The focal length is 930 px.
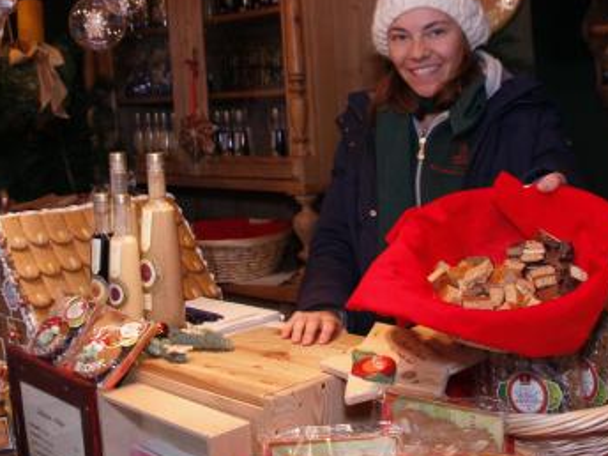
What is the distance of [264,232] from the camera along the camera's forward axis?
379cm

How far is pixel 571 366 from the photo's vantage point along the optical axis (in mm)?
1231

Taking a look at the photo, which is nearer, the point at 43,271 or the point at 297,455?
the point at 297,455

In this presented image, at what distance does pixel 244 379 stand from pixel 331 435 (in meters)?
0.23

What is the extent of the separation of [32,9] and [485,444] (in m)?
2.53

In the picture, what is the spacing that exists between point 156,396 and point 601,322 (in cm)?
64

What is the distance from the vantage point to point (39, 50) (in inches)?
131

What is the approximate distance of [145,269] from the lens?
5.17 feet

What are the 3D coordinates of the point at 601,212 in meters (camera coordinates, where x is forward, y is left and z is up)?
(1.29, -0.42, 0.02)

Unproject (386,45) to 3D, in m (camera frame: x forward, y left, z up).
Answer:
(2.31, -0.21, 0.46)

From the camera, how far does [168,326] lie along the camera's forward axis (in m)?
1.57

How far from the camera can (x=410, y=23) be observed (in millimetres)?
2157

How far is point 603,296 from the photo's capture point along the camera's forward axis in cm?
114

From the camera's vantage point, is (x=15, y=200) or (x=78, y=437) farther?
(x=15, y=200)

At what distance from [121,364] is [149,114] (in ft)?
9.85

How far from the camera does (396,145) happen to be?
222 centimetres

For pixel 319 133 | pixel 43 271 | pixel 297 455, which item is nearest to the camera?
pixel 297 455

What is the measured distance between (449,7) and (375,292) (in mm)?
1132

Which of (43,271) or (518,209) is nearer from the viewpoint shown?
(518,209)

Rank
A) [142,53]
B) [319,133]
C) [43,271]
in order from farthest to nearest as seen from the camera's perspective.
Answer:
[142,53]
[319,133]
[43,271]

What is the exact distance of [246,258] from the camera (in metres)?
3.71

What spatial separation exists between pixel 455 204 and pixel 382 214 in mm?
812

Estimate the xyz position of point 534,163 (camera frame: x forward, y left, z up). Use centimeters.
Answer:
(204, -51, 14)
